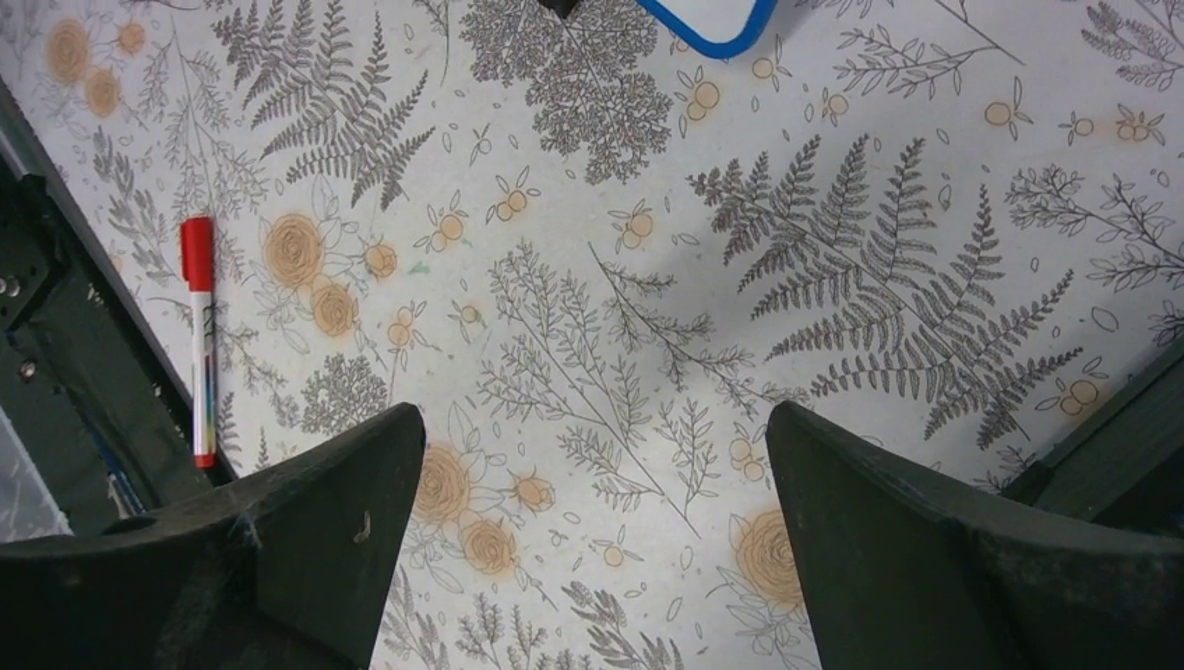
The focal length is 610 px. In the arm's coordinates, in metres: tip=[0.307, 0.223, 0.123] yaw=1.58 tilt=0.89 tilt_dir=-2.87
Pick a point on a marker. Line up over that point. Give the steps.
Marker: at (198, 226)
Going straight down, the gripper lands at: (683, 377)
Offset right in the picture ≈ -0.269 m
Offset up in the picture ≈ 0.080 m
Picture right, in the arm's axes = (cos(yaw), sin(yaw)) = (cos(1.58), sin(1.58)) = (-0.009, 1.000)
Picture up, in the arm's axes = (-sin(yaw), cos(yaw)) = (-1.000, -0.009)
Move = offset right * picture right + offset up * picture up = -0.269 * (-0.009, 1.000) + 0.080 * (-1.000, -0.009) = (-0.078, -0.270) m
New position = tip + move = (0.307, 0.223) + (-0.078, -0.270) = (0.229, -0.047) m
Length of the move = sqrt((-0.078)^2 + (-0.270)^2) = 0.281 m
Lined up before the move (within 0.02 m)? 0.281 >= 0.02, so no
